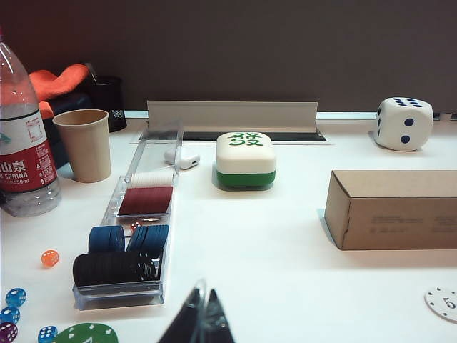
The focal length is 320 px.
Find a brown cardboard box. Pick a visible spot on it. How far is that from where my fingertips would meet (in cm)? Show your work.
Where the fingertips would meet: at (202, 302), depth ≈ 9.5 cm
Brown cardboard box: at (376, 209), depth ≈ 33.6 cm
Ahead = object depth − fingertip depth = 33.6 − 9.5 = 24.1 cm
Right of the fingertips ≈ 15.6 cm
Down from the fingertips ≈ 0.0 cm
Distance = √(ahead² + right² + down²) = √(24.1² + 15.6² + 0.0²) = 28.7 cm
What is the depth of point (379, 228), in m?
0.35
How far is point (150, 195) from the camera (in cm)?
39.0
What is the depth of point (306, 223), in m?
0.40
